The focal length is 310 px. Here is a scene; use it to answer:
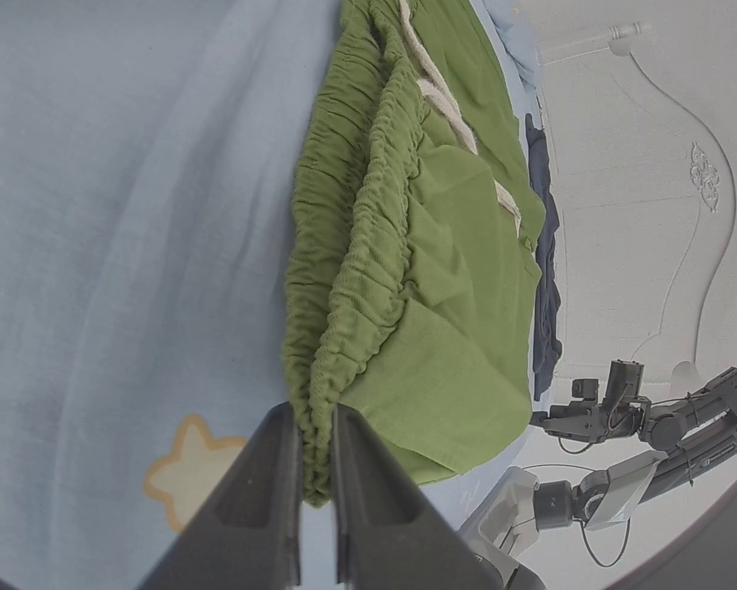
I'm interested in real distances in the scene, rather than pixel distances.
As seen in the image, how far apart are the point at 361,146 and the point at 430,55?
0.324ft

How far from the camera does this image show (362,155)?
0.364 feet

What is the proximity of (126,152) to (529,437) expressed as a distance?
0.88 metres

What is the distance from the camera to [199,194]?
7.5 centimetres

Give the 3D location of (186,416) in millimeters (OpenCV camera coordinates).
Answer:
(-48, 35, 76)

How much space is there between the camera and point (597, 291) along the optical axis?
34.74 inches

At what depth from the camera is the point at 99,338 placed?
5.6 centimetres

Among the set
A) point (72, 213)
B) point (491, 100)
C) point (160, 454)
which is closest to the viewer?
point (72, 213)

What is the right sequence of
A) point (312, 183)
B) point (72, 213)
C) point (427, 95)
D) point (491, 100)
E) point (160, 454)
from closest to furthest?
point (72, 213) < point (160, 454) < point (312, 183) < point (427, 95) < point (491, 100)

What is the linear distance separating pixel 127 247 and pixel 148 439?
5.0cm

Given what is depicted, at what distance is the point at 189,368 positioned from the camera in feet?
0.25

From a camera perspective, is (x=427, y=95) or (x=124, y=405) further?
(x=427, y=95)

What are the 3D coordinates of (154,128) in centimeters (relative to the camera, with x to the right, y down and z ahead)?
(-5.4, -4.2, 6.1)

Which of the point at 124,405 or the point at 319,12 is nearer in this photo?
the point at 124,405

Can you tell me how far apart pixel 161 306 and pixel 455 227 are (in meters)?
0.14

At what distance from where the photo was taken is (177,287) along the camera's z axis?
0.07 metres

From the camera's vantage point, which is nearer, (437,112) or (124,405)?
(124,405)

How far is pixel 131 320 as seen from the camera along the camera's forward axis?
62 mm

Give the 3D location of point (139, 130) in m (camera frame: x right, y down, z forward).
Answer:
(-0.057, -0.040, 0.058)

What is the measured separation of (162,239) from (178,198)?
1.2 centimetres

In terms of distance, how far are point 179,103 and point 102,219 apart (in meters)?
0.04

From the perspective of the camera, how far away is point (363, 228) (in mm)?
97

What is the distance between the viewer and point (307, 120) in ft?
0.35
